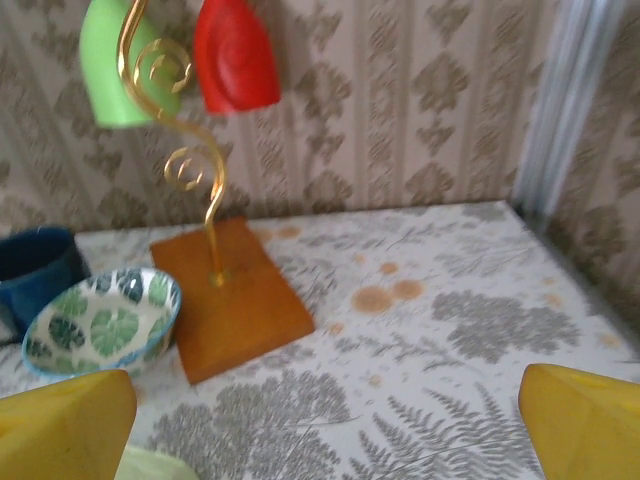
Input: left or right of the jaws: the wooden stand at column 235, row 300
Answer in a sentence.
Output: To grasp the wooden stand at column 235, row 300, the jaws have to slide left.
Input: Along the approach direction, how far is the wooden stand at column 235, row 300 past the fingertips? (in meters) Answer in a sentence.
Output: The remaining forward travel before the fingers are even with the wooden stand at column 235, row 300 is 0.256 meters.
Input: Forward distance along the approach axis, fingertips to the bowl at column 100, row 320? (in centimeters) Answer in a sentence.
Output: For the fingertips to be even with the bowl at column 100, row 320, the arm must advance 23.3 centimeters.
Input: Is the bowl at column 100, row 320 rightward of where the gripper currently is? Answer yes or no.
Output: No
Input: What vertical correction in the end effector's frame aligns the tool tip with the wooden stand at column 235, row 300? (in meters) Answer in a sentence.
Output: The TCP, moving up or down in the gripper's frame to center on the wooden stand at column 235, row 300, needs to go 0.146 meters down.
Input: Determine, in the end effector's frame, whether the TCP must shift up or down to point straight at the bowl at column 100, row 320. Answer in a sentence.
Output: In the gripper frame, the vertical direction toward the bowl at column 100, row 320 is down.
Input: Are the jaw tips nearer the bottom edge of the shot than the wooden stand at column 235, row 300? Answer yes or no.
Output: Yes.
